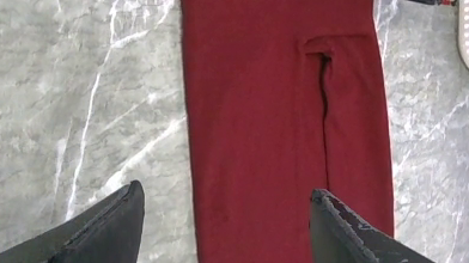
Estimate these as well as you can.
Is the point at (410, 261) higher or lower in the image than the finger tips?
Lower.

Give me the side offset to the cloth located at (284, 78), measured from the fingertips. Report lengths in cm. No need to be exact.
4 cm right.

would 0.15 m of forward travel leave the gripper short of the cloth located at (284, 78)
Yes.

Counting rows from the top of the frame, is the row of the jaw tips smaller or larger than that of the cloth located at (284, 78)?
Larger.

